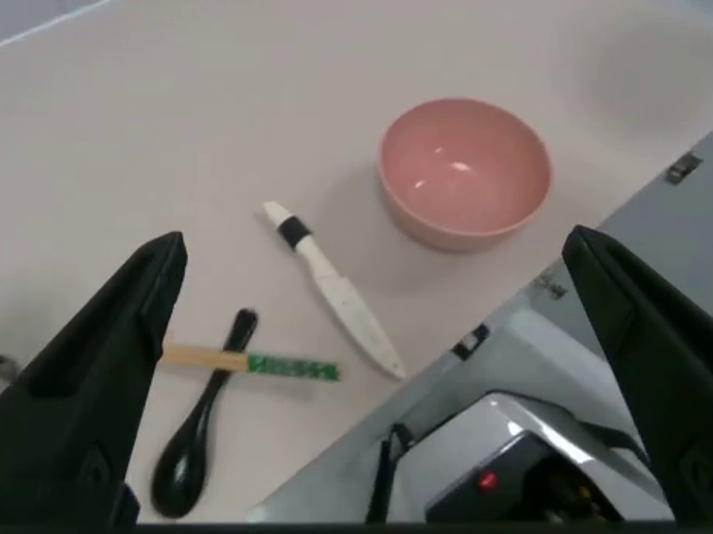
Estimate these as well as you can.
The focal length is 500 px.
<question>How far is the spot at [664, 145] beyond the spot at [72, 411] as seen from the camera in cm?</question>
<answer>~47.3 cm</answer>
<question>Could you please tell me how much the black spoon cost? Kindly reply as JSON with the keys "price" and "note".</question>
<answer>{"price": null, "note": "The photo doesn't show what the spoon cost, so I can't tell."}</answer>
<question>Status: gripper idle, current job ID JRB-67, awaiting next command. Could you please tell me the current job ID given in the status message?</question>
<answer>The current job ID is JRB-67.</answer>
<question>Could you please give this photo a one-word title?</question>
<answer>Tableware</answer>
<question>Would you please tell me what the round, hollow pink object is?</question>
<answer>It is a bowl.</answer>
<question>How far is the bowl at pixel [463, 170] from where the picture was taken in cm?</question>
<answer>~50.3 cm</answer>
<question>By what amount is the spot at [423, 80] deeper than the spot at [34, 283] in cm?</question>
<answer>~13.7 cm</answer>
